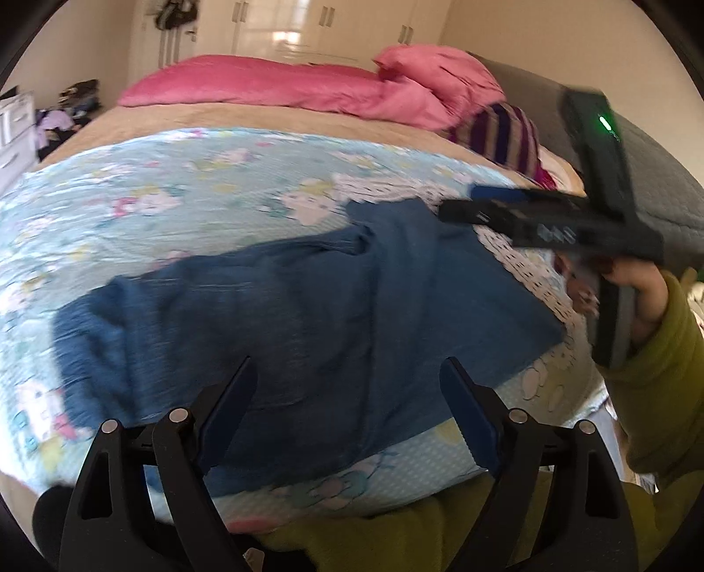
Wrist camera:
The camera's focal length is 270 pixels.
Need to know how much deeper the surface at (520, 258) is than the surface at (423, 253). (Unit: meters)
0.069 m
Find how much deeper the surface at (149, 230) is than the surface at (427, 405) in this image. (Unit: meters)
0.065 m
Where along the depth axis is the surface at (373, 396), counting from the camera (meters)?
0.171 m
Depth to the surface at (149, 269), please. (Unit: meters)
0.205 m
